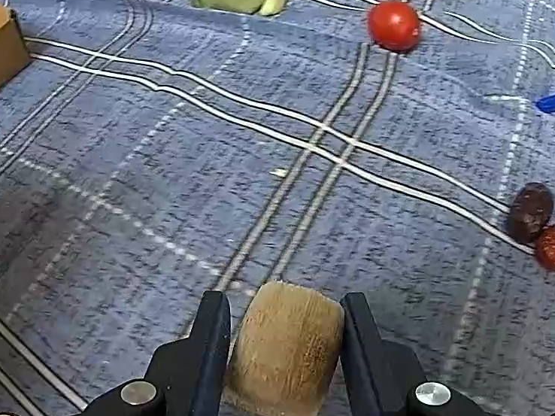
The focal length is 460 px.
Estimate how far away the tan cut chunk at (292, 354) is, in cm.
11.0
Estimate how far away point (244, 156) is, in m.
0.205
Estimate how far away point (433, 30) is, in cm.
26.1
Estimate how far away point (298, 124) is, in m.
0.216
